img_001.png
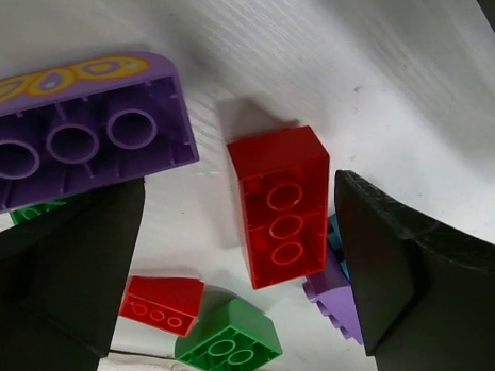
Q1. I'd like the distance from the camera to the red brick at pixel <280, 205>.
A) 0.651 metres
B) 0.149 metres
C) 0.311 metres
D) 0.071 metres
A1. B

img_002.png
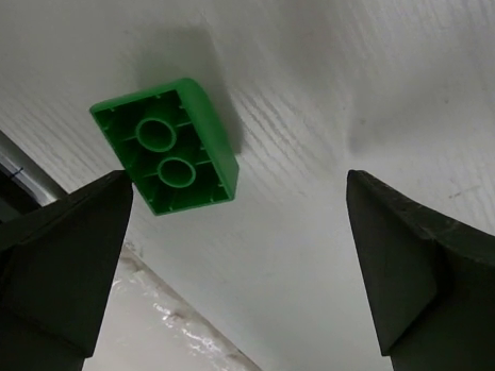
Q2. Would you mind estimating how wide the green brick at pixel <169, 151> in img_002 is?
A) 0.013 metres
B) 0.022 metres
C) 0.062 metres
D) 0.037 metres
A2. D

